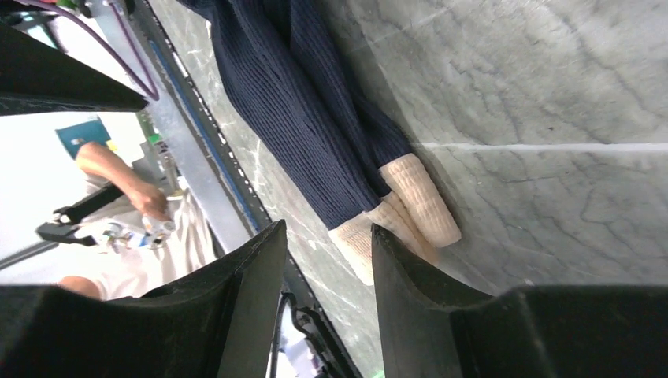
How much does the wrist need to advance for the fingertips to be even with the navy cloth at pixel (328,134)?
1.4 cm.

